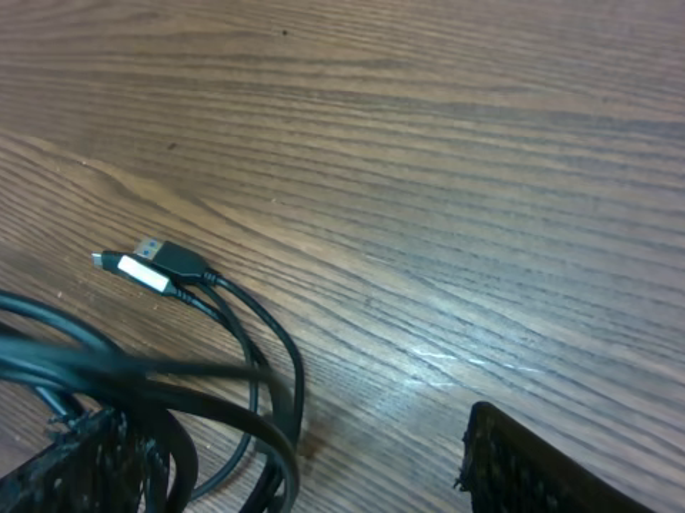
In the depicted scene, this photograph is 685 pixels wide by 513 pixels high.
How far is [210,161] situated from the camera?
0.903ft

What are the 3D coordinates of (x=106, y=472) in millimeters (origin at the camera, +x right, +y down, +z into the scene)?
(-37, 34, 71)

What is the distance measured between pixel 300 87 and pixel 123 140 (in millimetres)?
120

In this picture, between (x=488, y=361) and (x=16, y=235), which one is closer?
(x=488, y=361)

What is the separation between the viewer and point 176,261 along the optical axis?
0.822ft

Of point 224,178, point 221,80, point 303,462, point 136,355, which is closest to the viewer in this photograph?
point 303,462

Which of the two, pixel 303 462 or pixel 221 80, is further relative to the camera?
pixel 221 80

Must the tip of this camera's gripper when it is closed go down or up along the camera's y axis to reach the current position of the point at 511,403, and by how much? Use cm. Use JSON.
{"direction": "down", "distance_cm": 3.1}

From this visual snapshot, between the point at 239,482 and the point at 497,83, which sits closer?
the point at 239,482

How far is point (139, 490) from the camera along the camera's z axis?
0.276 ft

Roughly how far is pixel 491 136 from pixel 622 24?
0.10 m

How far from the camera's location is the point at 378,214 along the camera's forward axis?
247 mm

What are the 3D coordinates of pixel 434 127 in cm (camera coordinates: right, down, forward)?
(5.0, -7.1, 25.8)

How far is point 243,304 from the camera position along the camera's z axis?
0.24 metres

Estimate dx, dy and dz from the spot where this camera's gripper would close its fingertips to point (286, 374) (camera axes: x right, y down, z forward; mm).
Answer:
(-22, 24, 134)

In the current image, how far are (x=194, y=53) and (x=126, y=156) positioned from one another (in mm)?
84

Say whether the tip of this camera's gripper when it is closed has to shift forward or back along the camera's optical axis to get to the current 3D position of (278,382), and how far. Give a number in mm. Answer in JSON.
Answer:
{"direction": "forward", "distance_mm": 128}

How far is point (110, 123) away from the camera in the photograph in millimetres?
298

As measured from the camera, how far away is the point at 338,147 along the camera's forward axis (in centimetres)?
26.4

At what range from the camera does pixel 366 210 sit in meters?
0.25

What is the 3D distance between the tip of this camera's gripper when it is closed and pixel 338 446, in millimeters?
132

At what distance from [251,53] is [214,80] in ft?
0.10

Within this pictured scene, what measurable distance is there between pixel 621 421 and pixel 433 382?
0.08m

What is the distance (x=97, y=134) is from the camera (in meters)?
0.30

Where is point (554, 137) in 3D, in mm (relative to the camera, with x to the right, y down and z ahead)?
(109, -62, 245)

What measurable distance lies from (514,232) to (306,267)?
10.6 cm

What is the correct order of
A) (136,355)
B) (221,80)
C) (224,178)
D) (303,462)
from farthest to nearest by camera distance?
(221,80), (224,178), (136,355), (303,462)
